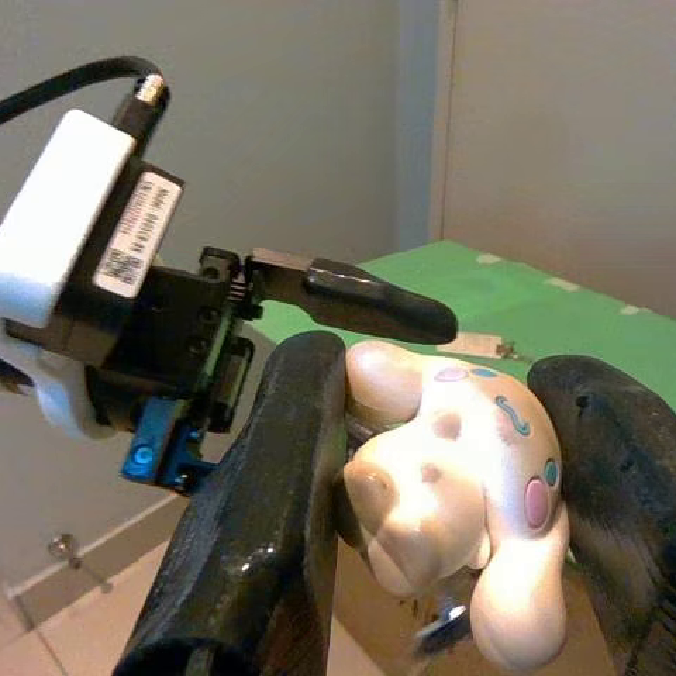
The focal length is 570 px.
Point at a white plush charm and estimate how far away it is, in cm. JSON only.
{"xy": [457, 486], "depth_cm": 8.1}
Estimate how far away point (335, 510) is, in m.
0.082
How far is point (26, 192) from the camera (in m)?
0.112
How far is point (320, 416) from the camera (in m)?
0.078
